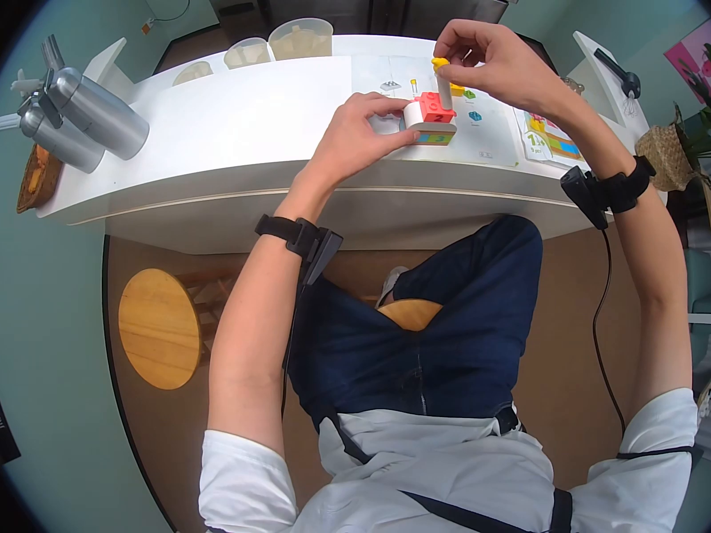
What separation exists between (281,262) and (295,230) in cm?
3.4

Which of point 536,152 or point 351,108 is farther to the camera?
point 536,152

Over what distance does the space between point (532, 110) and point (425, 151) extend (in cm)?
16.9

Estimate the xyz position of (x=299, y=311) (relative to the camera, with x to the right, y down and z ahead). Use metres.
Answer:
(-0.109, 0.086, 0.516)

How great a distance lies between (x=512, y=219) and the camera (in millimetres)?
533

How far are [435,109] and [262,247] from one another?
232 mm

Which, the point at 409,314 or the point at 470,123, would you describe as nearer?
the point at 470,123

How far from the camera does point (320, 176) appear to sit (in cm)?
27.5

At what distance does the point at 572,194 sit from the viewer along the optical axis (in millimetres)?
205

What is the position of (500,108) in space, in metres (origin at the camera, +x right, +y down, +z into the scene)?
(0.223, -0.251, 0.333)

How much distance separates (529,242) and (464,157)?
0.982ft

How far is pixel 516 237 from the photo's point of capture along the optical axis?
504 millimetres

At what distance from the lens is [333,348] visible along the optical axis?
44.1cm

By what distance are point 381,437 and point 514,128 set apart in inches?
19.38

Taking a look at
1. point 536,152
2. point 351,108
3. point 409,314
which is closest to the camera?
point 351,108

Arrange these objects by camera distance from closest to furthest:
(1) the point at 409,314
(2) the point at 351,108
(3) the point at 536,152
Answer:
(2) the point at 351,108, (3) the point at 536,152, (1) the point at 409,314

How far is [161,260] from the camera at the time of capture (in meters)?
1.031

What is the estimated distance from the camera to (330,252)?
31.7cm

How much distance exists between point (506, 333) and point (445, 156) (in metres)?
0.319

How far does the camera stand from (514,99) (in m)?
0.166

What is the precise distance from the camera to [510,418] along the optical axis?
32.6cm

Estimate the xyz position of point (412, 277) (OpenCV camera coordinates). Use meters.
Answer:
(0.151, 0.029, 0.718)
